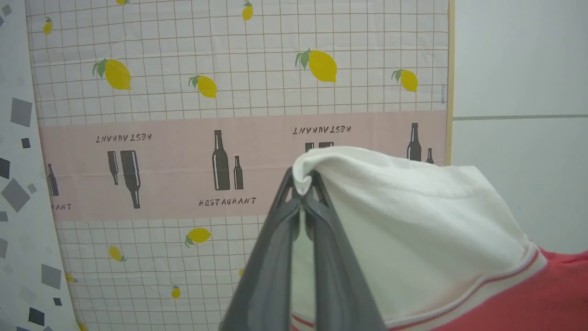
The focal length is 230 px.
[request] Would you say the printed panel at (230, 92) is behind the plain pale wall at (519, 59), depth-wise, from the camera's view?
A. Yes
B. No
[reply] B.
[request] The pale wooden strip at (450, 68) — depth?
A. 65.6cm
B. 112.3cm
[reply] A.
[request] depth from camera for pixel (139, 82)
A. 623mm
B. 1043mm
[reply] A.
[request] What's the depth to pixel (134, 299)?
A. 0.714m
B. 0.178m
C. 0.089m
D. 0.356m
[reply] A.
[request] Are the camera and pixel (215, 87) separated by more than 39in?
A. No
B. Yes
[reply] A.
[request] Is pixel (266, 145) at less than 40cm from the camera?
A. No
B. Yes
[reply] A.
